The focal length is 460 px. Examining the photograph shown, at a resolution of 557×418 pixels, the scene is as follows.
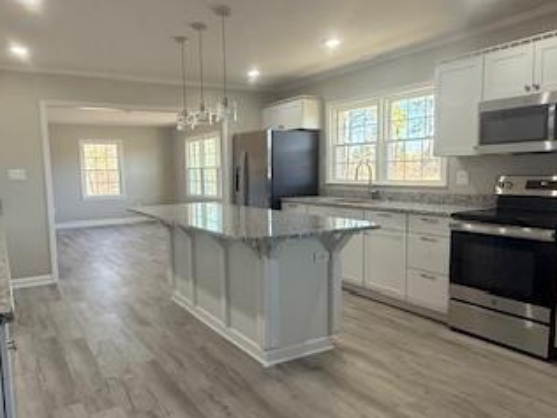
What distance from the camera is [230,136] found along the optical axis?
627 centimetres

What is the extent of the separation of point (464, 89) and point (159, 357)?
10.2ft

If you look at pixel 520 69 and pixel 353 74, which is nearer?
pixel 520 69

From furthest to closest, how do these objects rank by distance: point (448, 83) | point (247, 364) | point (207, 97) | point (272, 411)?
point (207, 97), point (448, 83), point (247, 364), point (272, 411)

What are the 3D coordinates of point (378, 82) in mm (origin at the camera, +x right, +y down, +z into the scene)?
(1048, -1344, 5033)

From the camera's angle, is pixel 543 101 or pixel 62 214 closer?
pixel 543 101

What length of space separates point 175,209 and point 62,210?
658cm

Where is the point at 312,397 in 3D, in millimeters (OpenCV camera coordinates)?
(183, 1049, 2538)

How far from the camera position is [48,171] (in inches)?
201

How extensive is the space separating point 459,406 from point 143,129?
30.7 ft

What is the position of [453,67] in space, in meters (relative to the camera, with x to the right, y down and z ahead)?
(1.43, -1.15, 3.90)

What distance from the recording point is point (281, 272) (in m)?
2.96

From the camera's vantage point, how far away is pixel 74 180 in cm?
980

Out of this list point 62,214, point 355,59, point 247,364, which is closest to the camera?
point 247,364

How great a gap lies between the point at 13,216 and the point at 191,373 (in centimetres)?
332

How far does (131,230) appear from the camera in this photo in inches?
371

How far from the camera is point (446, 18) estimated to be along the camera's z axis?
3.84 meters

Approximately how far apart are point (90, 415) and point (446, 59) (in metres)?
3.90

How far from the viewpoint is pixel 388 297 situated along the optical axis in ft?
14.0

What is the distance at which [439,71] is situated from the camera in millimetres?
4024

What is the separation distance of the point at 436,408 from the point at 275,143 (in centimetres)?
362

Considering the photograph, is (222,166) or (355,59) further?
(222,166)

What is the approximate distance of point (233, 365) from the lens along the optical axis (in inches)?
115
